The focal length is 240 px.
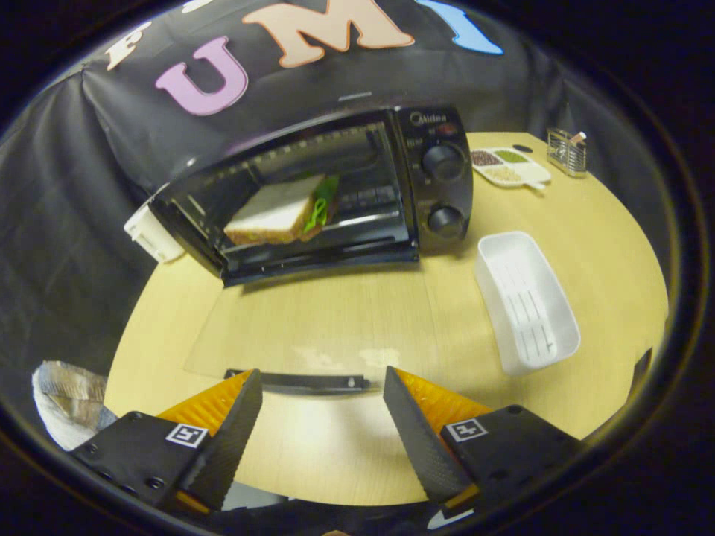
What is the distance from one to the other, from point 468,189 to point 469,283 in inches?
4.61

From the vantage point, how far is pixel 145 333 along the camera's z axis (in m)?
0.32

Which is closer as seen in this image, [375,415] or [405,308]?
[375,415]

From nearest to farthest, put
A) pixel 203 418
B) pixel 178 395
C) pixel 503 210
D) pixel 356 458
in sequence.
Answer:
pixel 203 418 < pixel 356 458 < pixel 178 395 < pixel 503 210

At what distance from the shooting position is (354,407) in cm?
18.5

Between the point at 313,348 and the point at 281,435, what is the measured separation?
0.375 ft

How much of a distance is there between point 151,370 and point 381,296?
0.39 metres

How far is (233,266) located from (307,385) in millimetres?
213

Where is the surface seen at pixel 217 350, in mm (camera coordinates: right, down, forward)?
(-180, 124, 264)

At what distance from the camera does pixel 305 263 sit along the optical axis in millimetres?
288

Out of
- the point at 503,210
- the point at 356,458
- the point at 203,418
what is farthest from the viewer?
the point at 503,210

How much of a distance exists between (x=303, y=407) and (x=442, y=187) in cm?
26.6

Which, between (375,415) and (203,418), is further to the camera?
(375,415)

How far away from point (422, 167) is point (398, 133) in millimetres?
39

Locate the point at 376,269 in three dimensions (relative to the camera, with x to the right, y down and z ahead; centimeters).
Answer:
(2.4, 0.3, 30.5)

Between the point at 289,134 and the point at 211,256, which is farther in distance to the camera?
the point at 211,256

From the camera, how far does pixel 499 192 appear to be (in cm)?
34.4

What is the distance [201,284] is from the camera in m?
0.38

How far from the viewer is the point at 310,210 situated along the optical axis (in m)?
0.24

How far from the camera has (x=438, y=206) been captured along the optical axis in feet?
0.72

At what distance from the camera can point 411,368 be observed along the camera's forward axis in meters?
0.20

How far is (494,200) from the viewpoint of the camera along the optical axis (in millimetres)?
338

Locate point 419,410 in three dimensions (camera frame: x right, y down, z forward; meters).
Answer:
(0.030, 0.070, 0.087)
